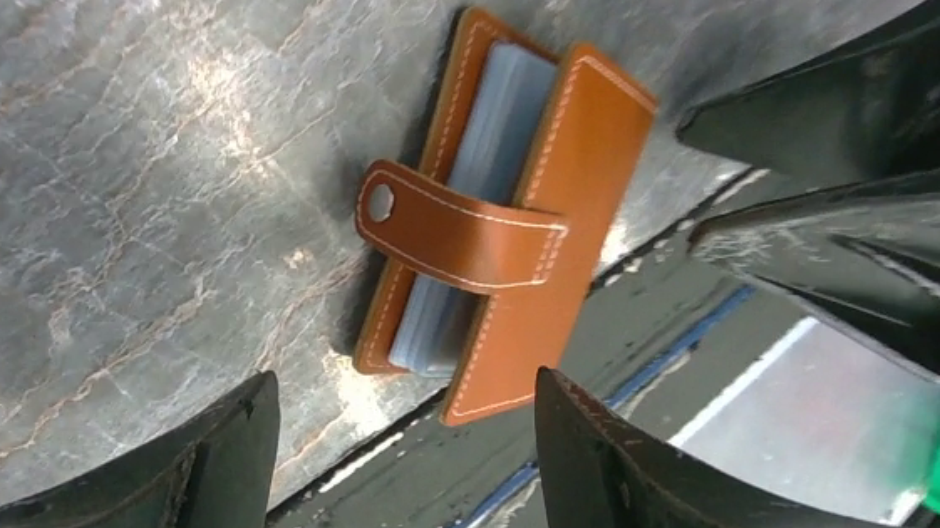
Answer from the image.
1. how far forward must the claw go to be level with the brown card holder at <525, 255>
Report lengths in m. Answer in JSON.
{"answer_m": 0.039}
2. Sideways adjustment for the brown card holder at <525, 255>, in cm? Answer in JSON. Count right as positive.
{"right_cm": 3.1}
